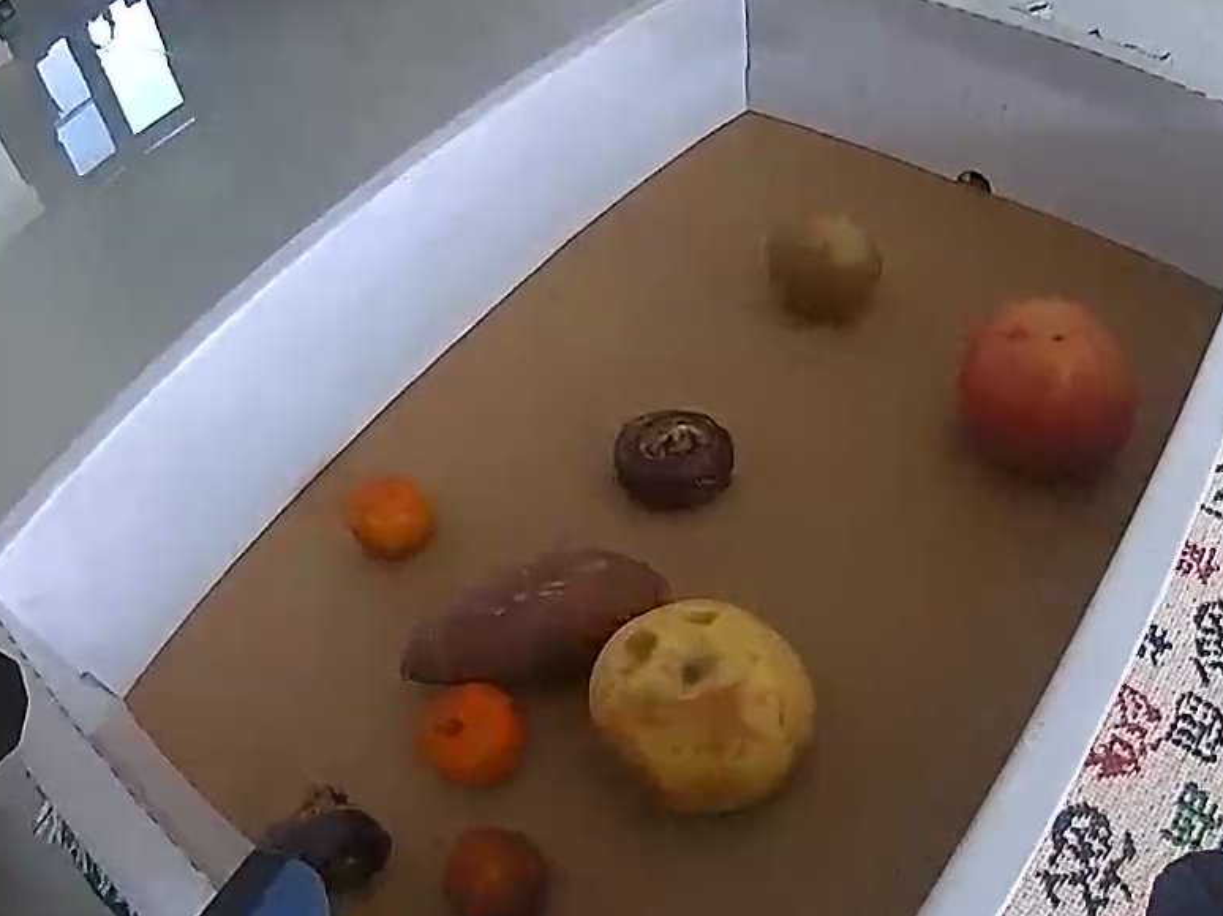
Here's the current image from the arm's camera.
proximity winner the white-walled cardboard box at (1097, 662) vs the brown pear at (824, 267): white-walled cardboard box
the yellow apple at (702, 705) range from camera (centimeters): 25
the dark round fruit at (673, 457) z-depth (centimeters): 33
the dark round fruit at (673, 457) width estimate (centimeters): 4
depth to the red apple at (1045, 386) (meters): 0.31
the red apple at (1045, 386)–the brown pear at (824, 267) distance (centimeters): 11
